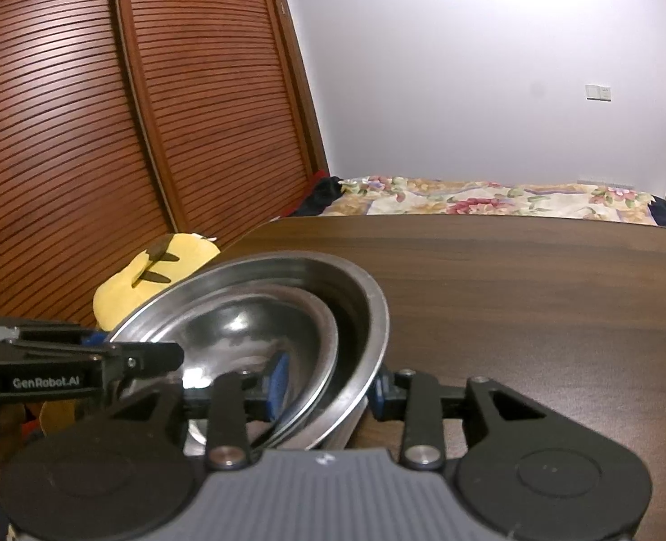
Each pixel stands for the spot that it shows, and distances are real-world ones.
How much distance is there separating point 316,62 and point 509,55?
1352 millimetres

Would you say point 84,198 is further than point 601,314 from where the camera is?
Yes

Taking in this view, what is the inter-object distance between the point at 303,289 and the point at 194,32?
1.110 m

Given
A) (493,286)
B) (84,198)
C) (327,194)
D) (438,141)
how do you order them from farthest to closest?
(438,141) → (327,194) → (84,198) → (493,286)

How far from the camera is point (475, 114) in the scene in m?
1.792

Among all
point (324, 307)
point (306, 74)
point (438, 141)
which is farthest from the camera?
point (306, 74)

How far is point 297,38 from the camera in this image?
206.4 centimetres

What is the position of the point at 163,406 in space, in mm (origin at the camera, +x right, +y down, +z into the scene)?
(-41, 33, 69)

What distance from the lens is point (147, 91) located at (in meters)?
0.739

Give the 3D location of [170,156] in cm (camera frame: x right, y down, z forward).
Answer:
(-47.2, -33.8, 85.6)

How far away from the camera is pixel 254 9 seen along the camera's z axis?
1029 millimetres

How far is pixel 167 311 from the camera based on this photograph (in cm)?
20.6

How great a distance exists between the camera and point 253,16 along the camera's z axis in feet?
3.399

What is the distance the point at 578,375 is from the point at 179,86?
1120mm

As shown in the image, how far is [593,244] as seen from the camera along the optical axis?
0.928 ft

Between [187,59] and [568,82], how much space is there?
1.984m

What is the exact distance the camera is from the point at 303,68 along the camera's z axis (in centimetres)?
215.5

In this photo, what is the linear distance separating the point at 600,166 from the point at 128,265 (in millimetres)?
2388

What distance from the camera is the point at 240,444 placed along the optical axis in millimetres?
60

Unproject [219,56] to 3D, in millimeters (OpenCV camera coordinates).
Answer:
(-393, -750, 943)

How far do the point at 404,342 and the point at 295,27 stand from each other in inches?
103.04

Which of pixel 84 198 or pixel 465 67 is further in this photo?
pixel 465 67
